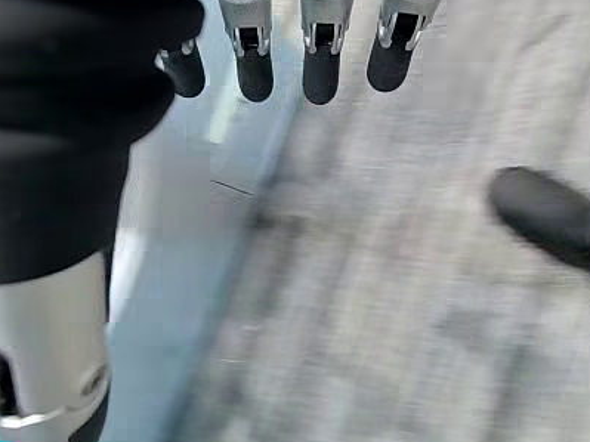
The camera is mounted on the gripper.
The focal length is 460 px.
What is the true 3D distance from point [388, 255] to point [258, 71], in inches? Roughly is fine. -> Somewhere around 14 inches.
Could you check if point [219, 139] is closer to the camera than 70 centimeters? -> Yes
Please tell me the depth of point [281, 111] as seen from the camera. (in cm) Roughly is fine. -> 48 centimeters or so.
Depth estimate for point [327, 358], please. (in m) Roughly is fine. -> I'd estimate 0.49 meters.
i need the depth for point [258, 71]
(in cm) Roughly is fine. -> Roughly 17 centimeters.
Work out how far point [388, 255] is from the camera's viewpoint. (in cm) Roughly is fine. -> I'd estimate 49 centimeters.
